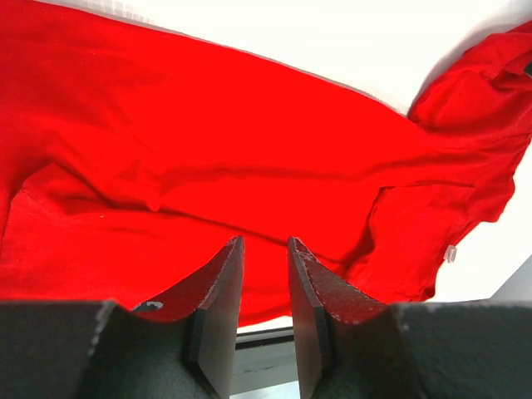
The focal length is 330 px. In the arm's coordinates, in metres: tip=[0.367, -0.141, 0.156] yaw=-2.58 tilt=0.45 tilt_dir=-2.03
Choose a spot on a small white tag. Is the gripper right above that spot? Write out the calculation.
Small white tag: pixel (450, 253)
Going straight down, the gripper lands at: (199, 128)
Offset right in the picture: about 0.341 m
Offset up in the picture: about -0.249 m
Picture right, in the arm's axes = (cos(yaw), sin(yaw)) = (cos(-2.58), sin(-2.58)) = (-0.846, -0.533)
Picture up, in the arm's axes = (-sin(yaw), cos(yaw)) = (0.533, -0.846)
Move = offset right * picture right + offset up * picture up = 0.341 * (-0.846, -0.533) + (-0.249) * (0.533, -0.846) = (-0.421, 0.029) m
Target = tip + move = (0.367, -0.141) + (-0.421, 0.029) = (-0.054, -0.112) m
Distance to move = sqrt((-0.421)^2 + 0.029^2) = 0.422 m
Lined up (within 0.02 m)? 0.422 >= 0.02, so no
